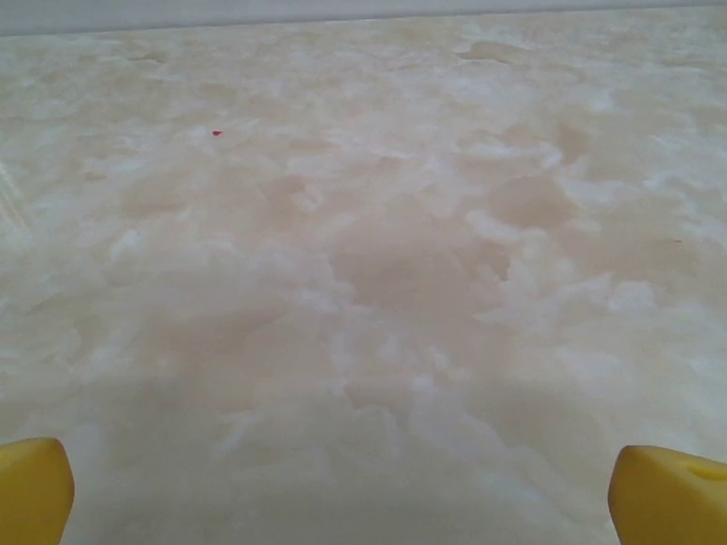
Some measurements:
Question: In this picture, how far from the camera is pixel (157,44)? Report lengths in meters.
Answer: ~0.356 m.

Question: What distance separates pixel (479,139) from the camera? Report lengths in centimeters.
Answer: ~28.0 cm.

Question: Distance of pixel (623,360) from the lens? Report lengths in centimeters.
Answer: ~19.1 cm.

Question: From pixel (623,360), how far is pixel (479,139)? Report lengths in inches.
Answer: ~5.4 in.

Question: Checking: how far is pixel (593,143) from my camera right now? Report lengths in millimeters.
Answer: ~277 mm.

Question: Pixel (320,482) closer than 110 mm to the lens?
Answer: No.

